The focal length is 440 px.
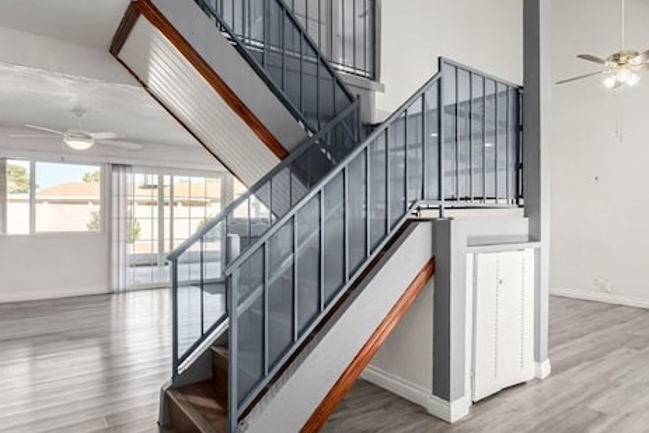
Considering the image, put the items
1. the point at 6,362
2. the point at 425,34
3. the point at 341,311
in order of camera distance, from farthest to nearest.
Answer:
1. the point at 425,34
2. the point at 6,362
3. the point at 341,311

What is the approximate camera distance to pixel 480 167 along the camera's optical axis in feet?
11.1

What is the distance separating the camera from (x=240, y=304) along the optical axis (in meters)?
2.25

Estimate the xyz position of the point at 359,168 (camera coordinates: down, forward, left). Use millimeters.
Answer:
(-298, 2717, -229)

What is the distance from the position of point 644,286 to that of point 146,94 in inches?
277

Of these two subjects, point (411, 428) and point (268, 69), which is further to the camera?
point (268, 69)

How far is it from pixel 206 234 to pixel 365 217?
142cm

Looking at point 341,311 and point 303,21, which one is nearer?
point 341,311

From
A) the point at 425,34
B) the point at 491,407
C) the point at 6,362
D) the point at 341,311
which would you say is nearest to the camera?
the point at 341,311

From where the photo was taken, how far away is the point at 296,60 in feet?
12.5

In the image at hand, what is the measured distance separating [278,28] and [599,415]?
3868mm

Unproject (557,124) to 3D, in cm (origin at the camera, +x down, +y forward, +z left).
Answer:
(-158, 703, -397)

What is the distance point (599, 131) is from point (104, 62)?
6.70 metres

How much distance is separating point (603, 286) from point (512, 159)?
422 cm

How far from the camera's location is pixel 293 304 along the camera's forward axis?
245 centimetres

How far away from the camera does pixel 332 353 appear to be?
2.51m

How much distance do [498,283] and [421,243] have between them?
2.63ft

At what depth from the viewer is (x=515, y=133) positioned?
12.0 ft

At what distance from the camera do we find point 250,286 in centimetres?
229

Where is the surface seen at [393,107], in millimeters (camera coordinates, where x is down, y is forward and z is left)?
(-1431, 5640, -916)

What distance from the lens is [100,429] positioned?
3.05 m

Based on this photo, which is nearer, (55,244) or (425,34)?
(425,34)

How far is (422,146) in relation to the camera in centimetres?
301
